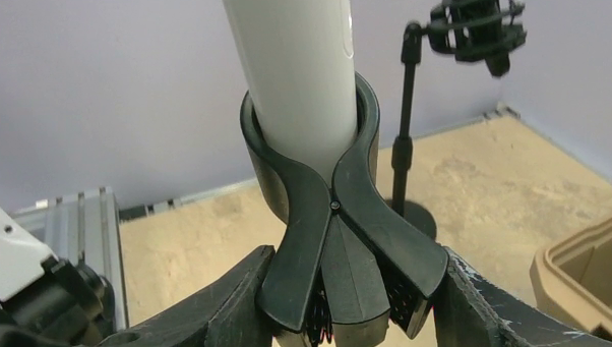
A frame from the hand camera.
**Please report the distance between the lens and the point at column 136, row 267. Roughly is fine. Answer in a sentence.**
That's 23 inches.

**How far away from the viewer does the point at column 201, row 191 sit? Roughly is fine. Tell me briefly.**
Around 29 inches.

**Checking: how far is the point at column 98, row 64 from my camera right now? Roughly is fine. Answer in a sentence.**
Its depth is about 24 inches.

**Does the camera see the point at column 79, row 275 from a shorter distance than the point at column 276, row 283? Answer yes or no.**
no

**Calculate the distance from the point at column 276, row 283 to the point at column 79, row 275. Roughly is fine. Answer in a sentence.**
It comes to 14 inches.

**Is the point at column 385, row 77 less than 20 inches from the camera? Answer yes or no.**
no

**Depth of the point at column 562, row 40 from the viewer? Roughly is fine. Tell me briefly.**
Close to 27 inches.

